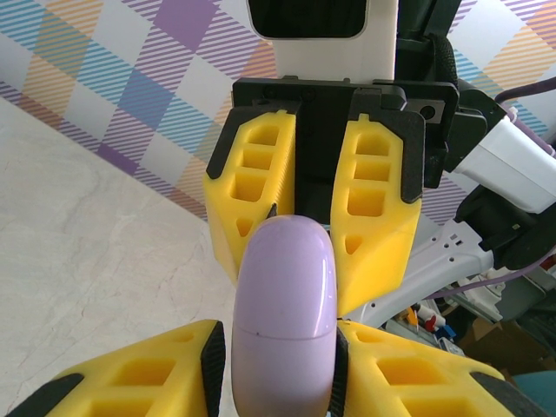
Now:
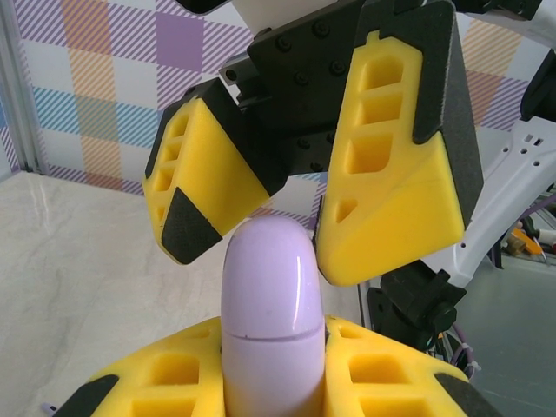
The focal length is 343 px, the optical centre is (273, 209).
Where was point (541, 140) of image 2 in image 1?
[462, 242]
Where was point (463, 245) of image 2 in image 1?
[373, 305]
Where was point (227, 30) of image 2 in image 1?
[236, 27]
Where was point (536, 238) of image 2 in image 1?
[416, 311]
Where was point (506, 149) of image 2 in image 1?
[434, 239]
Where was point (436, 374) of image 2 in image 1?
on the gripper
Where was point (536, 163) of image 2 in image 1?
[451, 259]
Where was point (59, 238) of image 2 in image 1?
out of view
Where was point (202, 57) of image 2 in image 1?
[202, 40]
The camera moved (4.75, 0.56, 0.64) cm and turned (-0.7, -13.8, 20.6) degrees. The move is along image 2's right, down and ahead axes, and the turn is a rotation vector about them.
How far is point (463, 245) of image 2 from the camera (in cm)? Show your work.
Match in image 1: (373, 305)
Lens distortion: small
Corrected for the turn = (373, 305) rotated by (0.7, 13.8, -20.6) degrees = (501, 250)
Disparity in x = 501 - 463 = 38 px
Pixels from centre = 501 - 273 = 228 px
Depth = (focal length · move right - pixels from centre · move ahead) / disparity = (343 · 4.75 - 228 · 0.64) / 38 = (1629.25 - 145.92) / 38 = 1483.33 / 38 = 39.0 cm
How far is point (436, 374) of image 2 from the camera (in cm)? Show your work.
Match in image 1: it moves with the camera, so can't triangulate
Depth ≈ 6.0 cm
